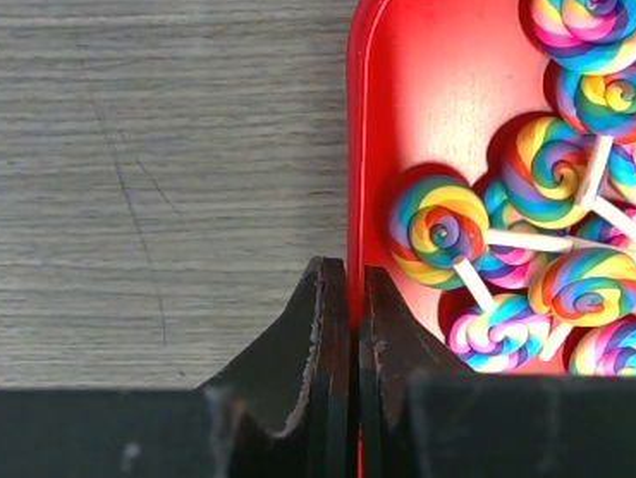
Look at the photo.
estimated 3D distance, the point at [109, 169] to the point at [332, 274] (inches) ... 2.6
estimated 3D distance, the point at [76, 78] to the point at [525, 0] (inches) ... 4.1
estimated 3D distance, the point at [587, 195] to the point at [215, 23] (inches) ... 3.7
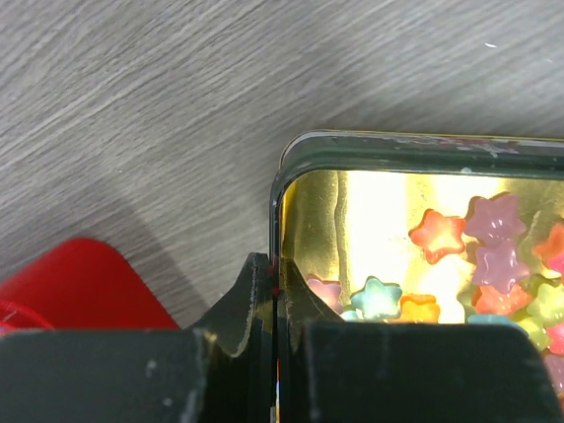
estimated 3D distance, the point at [23, 125] to the point at [498, 154] (inches) ... 7.5
estimated 3D distance, the point at [99, 397] to the point at [240, 72] (inches) ... 5.4
estimated 3D distance, the point at [462, 27] to the point at [145, 123] (inches) ... 5.0
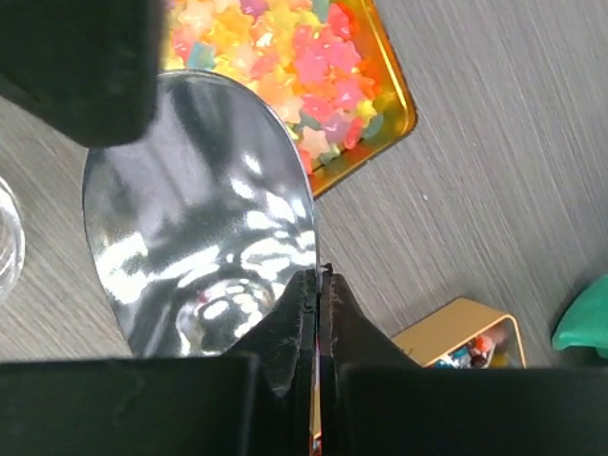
estimated 3D distance, the point at [187, 179] to the point at [520, 267] (inches) ... 15.5
estimated 3D distance, the point at [417, 290] to the point at [13, 169] (inches) ... 11.1
estimated 3D distance, the point at [181, 176] to the point at [230, 282] (inches) ... 1.2
